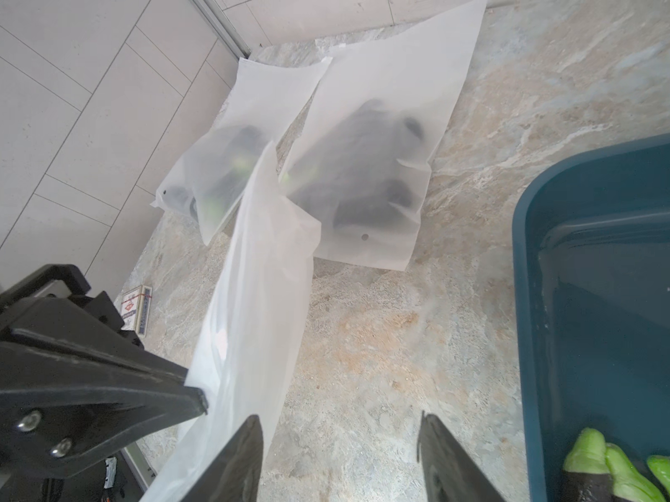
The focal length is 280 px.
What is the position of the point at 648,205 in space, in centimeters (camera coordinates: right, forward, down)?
(25.2, 22.3, -3.4)

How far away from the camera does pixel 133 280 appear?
0.586m

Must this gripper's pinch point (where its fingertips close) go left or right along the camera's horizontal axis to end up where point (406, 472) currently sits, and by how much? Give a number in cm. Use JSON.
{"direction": "right", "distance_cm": 6.1}

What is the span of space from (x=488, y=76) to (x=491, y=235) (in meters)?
0.194

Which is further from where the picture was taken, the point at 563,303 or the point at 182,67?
the point at 182,67

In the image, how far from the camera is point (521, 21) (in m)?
0.348

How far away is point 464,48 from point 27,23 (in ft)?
2.193

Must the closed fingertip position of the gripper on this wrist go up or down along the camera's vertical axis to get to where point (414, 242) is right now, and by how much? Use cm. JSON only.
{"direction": "up", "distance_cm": 6.4}

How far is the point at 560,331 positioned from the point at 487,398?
0.255ft

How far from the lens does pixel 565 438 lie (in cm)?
19.8

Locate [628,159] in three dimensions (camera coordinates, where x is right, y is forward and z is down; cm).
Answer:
(19.7, 18.8, -5.7)

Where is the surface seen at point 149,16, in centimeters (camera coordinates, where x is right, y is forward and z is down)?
(-36.2, 58.5, -42.9)

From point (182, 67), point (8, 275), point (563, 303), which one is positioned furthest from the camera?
point (182, 67)

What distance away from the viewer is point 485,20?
14.77 inches

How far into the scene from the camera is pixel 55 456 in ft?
0.432

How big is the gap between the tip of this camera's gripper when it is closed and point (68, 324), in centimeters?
13.9

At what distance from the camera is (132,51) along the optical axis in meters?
0.579

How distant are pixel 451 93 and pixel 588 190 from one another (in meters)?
0.198

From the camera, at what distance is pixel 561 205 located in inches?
9.26

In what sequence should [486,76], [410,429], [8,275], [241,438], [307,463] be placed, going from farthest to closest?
1. [8,275]
2. [486,76]
3. [307,463]
4. [410,429]
5. [241,438]

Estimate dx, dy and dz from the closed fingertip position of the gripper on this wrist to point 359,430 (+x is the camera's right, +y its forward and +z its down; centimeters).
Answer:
(2.2, 17.8, 11.1)

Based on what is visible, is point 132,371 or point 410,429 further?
point 410,429

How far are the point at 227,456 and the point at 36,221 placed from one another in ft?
2.311

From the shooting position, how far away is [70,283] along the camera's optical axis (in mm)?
171

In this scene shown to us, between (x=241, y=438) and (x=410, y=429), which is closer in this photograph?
(x=241, y=438)

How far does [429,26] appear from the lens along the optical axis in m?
0.412

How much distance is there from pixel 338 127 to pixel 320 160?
5.5 cm
